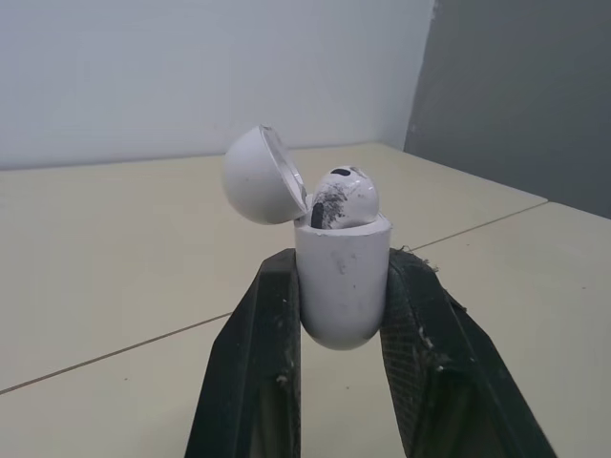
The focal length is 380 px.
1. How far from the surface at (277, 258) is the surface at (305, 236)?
Best guess: 1.3 centimetres.
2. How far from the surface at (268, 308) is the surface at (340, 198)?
Best guess: 2.6 centimetres.
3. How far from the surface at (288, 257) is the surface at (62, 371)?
Best guess: 20.2 centimetres.
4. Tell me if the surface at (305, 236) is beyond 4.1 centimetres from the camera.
Yes
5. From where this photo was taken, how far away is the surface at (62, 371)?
The depth is 21.3 centimetres.
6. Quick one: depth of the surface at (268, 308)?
Depth: 6.7 centimetres.
